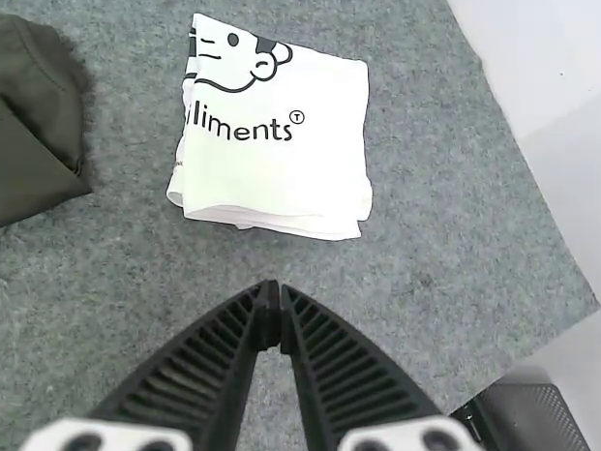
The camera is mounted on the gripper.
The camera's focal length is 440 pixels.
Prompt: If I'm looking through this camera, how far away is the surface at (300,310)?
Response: It's roughly 5.0 inches from the lens.

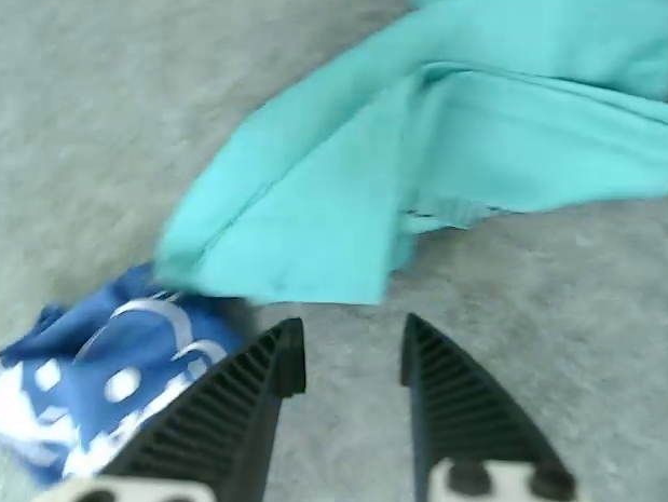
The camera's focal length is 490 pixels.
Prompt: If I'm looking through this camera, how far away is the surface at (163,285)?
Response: It's roughly 9.9 inches from the lens.

